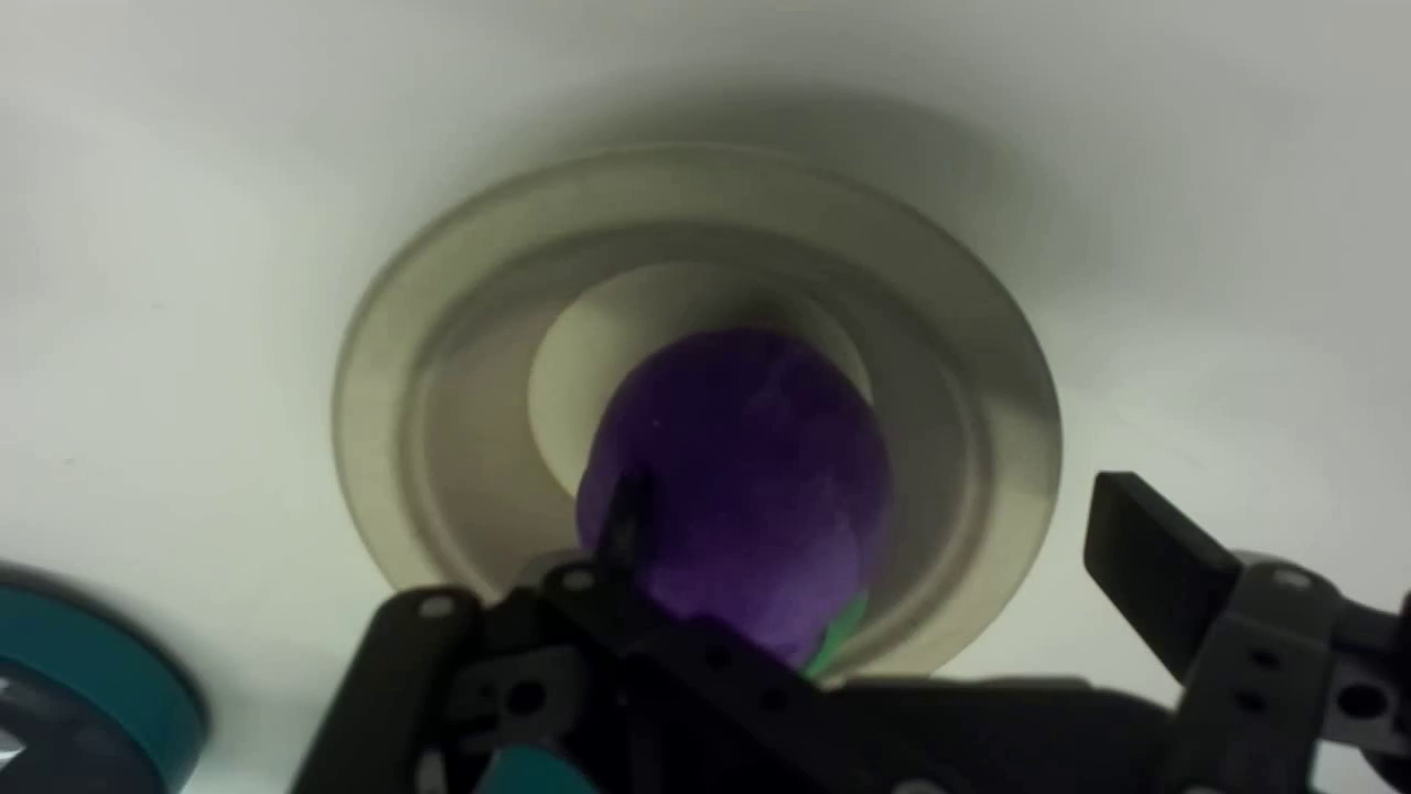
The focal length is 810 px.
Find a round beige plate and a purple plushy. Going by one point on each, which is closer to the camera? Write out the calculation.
Round beige plate: pixel (376, 419), depth ≈ 18.3 cm
Purple plushy: pixel (749, 440), depth ≈ 15.4 cm
Depths: 15.4 < 18.3
Answer: purple plushy
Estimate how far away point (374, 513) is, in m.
0.19
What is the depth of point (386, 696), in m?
0.09
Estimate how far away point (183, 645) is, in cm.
27.1
